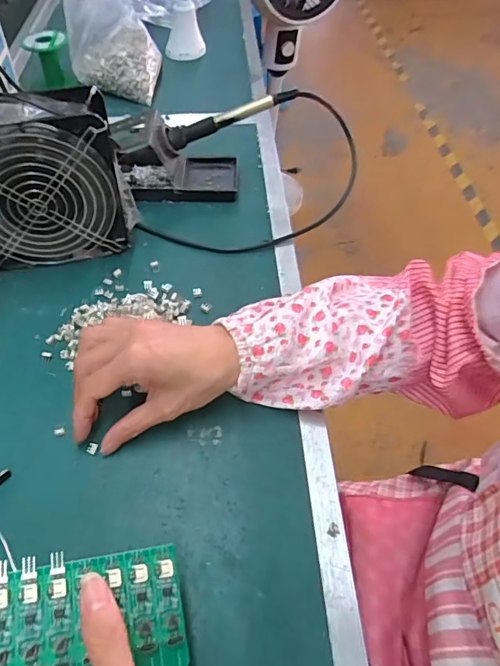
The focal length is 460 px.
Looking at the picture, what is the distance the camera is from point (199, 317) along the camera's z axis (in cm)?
41.6

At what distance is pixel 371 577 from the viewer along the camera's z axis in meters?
0.429

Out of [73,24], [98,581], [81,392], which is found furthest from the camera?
[73,24]

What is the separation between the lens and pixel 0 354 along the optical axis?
14.93 inches

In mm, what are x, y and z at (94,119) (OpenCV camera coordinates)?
(-125, -168, 345)

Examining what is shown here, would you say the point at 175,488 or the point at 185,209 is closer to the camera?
the point at 175,488

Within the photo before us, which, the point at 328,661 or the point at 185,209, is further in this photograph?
the point at 185,209

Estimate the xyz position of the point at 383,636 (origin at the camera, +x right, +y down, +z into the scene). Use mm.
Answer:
(107, 253, 402)

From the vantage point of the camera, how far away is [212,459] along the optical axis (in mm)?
340

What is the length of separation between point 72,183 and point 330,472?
1.029 ft

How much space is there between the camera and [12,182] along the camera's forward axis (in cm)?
36.1

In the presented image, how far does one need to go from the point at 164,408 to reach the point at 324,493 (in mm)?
127

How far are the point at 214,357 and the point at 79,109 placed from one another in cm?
24.8

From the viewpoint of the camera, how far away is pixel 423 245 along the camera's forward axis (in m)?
1.793

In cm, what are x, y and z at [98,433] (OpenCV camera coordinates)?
(-11.9, 7.8, 33.8)

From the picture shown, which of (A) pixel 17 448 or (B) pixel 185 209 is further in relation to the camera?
(B) pixel 185 209

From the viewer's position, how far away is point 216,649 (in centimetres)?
27.2

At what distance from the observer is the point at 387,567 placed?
438mm

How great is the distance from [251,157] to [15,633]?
517 mm

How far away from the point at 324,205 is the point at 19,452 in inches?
60.44

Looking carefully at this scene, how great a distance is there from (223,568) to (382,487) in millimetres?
261

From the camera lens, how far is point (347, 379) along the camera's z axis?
34.8 cm

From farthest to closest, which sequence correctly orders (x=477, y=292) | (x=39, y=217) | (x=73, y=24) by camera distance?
(x=73, y=24) → (x=39, y=217) → (x=477, y=292)
